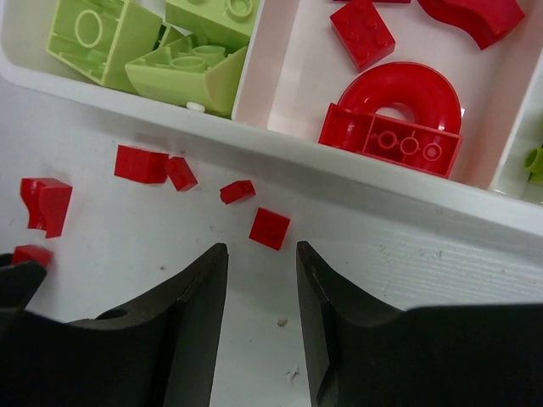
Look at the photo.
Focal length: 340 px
<question>If the wrist turned the camera away from the arch, would it be turning right or left?</question>
<answer>left</answer>
<question>If the arm must stay on the far side of the small red square lego at <270, 228> from the arch, which side of the small red square lego at <270, 228> should it be on, left or right?</question>
<answer>left</answer>
